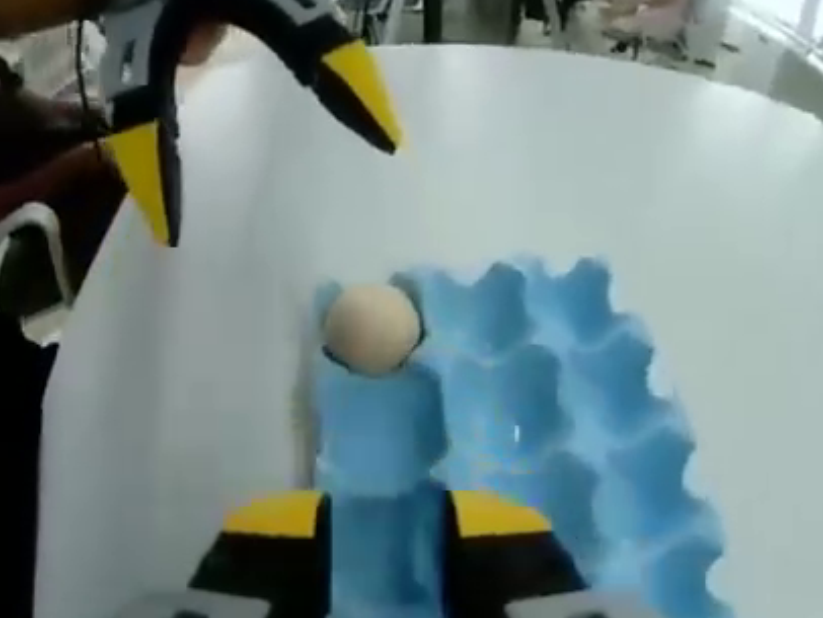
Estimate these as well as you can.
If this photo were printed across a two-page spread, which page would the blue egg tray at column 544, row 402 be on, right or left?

Right

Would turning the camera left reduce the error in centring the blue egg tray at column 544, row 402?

No

